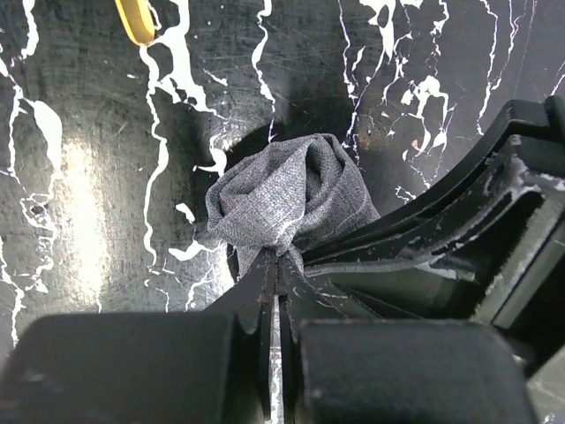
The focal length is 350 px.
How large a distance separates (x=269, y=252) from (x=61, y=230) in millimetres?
95

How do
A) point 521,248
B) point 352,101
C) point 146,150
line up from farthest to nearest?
1. point 352,101
2. point 146,150
3. point 521,248

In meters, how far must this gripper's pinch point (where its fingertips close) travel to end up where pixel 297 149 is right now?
0.047

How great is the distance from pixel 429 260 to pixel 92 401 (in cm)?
8.8

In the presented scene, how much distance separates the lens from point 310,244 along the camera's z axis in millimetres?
153

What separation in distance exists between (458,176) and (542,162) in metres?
0.039

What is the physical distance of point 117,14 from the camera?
13.4 centimetres

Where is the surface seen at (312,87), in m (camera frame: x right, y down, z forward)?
(0.014, -0.062, 0.166)

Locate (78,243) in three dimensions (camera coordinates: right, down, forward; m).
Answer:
(-0.094, 0.013, 0.155)

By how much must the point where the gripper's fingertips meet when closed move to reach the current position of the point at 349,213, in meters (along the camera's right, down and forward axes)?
(0.031, -0.020, 0.002)

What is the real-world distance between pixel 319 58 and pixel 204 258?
0.113 meters

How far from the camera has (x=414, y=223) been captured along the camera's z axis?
12.5cm

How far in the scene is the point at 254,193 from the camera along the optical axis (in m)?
0.131

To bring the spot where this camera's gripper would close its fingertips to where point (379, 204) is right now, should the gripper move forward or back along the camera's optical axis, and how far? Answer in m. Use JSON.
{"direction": "forward", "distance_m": 0.049}

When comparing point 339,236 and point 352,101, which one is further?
point 352,101

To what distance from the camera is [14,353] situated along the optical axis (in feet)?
0.106

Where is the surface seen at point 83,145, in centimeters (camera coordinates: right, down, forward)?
(-8.5, -3.0, 14.4)

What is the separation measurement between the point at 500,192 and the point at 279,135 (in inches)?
4.33

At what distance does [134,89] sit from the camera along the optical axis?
0.470 ft

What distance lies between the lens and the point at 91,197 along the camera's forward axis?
15.1 cm

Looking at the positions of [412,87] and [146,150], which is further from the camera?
[412,87]

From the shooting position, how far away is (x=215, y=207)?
147 mm

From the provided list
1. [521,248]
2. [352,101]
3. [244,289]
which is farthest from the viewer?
[352,101]

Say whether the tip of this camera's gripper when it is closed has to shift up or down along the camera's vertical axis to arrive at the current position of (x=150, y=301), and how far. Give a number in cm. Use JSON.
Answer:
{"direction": "down", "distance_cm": 2.5}

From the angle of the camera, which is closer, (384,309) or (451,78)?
(384,309)

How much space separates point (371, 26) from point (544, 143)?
0.363 ft

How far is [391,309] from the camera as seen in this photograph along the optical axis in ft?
0.405
